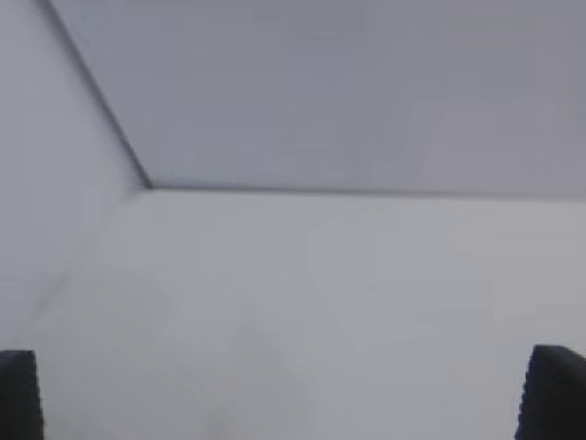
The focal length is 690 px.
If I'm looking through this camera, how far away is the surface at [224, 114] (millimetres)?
~574 mm
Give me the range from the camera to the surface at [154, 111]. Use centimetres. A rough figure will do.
~60 cm
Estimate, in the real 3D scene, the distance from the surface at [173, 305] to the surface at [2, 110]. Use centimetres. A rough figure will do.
~20 cm
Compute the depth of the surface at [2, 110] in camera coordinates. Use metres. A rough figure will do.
~0.54 m
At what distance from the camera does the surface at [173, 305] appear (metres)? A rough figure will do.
~0.52 m
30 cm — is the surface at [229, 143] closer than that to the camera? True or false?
false
